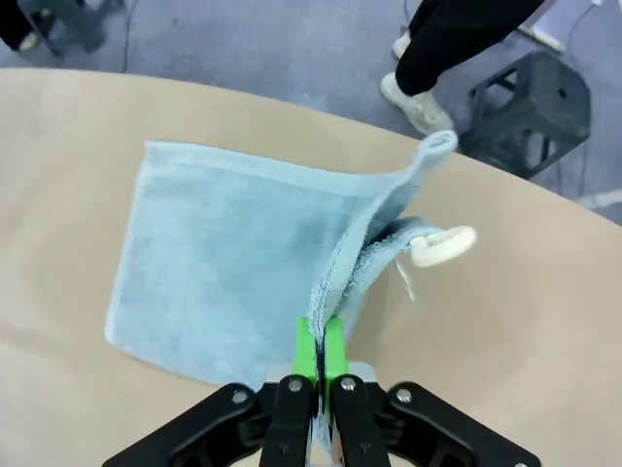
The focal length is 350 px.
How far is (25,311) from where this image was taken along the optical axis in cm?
26.8

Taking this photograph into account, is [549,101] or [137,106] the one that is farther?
[549,101]

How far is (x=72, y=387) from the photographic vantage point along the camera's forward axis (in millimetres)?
267

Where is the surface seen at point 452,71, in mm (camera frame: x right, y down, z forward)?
(557, -679, 1218)

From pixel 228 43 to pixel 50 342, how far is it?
1.28 meters

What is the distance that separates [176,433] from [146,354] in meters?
0.23

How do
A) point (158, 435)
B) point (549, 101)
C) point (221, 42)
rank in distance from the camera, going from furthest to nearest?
point (221, 42)
point (549, 101)
point (158, 435)

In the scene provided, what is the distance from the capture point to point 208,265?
276 millimetres

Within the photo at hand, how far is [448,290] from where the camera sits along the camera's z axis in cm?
28.3

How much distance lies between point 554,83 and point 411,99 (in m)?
0.50

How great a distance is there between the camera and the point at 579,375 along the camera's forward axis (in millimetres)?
285

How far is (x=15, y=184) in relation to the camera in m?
0.27

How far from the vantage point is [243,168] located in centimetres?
28.0

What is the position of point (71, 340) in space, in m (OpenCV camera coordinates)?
(-0.229, 0.094, 0.269)

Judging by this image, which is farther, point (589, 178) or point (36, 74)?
point (589, 178)

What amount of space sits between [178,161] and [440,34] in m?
0.76

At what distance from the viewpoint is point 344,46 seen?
1209 mm

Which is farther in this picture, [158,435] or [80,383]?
[80,383]

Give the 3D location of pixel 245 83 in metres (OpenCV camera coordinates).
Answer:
(-0.250, -0.583, 1.194)

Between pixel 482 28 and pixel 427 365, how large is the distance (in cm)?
73.1

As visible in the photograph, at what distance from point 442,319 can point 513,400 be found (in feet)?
0.41

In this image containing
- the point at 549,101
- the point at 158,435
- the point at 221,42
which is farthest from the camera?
the point at 221,42

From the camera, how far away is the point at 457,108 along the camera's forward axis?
1.21 meters
